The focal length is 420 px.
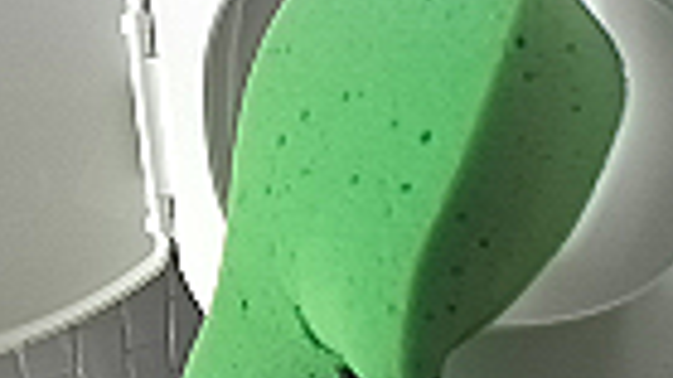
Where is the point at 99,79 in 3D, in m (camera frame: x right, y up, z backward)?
(-0.212, 0.098, -0.364)

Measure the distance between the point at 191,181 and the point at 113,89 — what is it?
112 millimetres

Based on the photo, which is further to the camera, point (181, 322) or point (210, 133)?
point (181, 322)

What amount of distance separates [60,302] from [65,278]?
2.2 centimetres

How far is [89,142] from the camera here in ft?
1.202

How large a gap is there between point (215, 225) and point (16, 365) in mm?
518

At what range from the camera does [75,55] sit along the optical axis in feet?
1.158

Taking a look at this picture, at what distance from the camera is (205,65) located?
33.5cm

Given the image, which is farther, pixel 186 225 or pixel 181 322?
pixel 181 322

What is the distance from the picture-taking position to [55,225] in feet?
1.182

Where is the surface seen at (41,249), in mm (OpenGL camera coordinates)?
(-262, -54, -357)

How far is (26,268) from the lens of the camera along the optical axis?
0.352 m

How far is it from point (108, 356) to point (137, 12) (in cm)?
60.3

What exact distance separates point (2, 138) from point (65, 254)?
112 millimetres

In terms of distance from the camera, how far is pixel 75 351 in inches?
26.04

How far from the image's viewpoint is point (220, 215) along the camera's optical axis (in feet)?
1.128

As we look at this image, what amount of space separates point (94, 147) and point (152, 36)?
0.372 ft

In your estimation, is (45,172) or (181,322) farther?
(181,322)

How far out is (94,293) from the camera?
38.0cm

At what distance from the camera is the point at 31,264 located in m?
0.354

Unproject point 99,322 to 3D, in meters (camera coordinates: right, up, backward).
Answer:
(-0.398, -0.224, -0.680)
